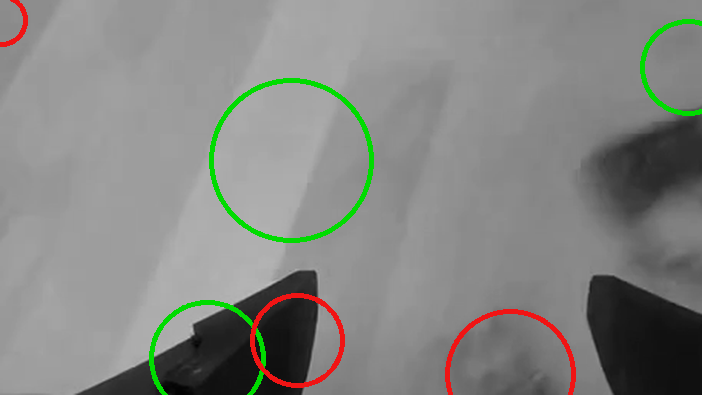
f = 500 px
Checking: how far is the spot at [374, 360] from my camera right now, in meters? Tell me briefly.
Roughly 0.20 metres.
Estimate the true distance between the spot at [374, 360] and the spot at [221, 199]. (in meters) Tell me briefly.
They're about 0.10 metres apart.
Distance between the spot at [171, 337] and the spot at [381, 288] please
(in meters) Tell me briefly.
approx 0.09 metres
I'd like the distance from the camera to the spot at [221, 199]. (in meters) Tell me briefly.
Estimated at 0.23 metres.
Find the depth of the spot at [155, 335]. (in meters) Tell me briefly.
It's roughly 0.21 metres from the lens.
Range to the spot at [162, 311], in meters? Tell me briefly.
Roughly 0.21 metres.
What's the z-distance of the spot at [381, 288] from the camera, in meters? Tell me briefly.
0.21 metres from the camera.
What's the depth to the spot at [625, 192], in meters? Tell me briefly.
Its depth is about 0.21 metres.
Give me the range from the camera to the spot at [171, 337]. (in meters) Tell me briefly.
Roughly 0.21 metres from the viewpoint.
